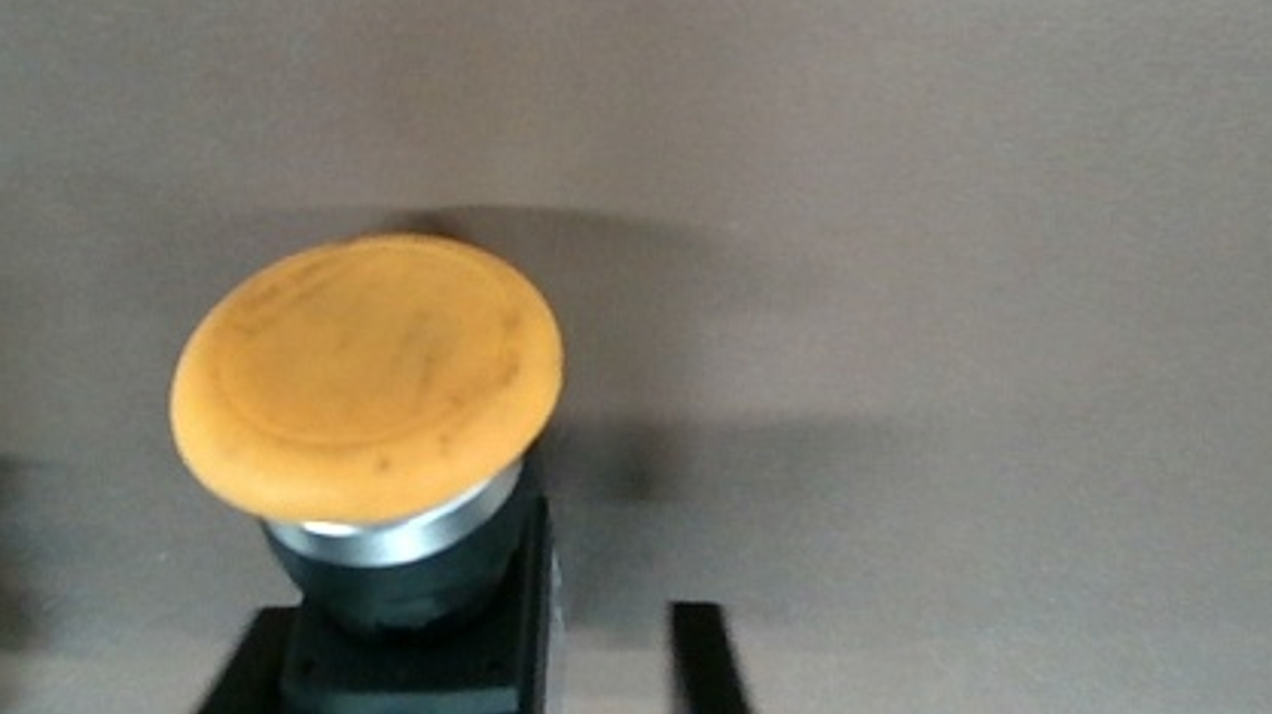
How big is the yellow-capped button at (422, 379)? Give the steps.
Real size ≈ 3.8 cm
Opposite edges: (175, 379), (559, 379)
Size in the image = 559 - 175 = 384 px
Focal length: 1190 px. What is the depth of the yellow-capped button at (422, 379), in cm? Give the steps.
Distance from the camera = focal length × real size / size in the image = 1190 × 3.8 / 384 = 11.8 cm
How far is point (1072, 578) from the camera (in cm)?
16.4
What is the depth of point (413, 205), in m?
0.139
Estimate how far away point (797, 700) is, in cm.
17.8
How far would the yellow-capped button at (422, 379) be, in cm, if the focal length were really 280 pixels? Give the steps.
Distance from the camera = focal length × real size / size in the image = 280 × 3.8 / 384 = 2.8 cm
